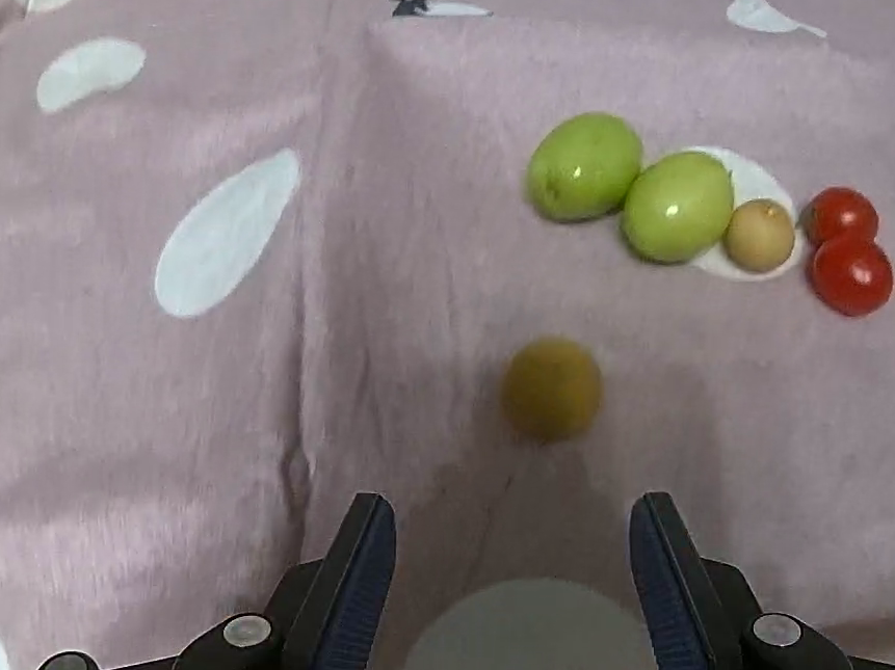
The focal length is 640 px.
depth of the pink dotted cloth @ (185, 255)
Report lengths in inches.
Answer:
8.1 in
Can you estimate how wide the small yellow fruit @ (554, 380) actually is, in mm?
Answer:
27 mm
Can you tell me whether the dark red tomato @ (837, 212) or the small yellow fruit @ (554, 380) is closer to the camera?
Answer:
The small yellow fruit
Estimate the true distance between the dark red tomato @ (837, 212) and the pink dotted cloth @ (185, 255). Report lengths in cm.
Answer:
24.1 cm
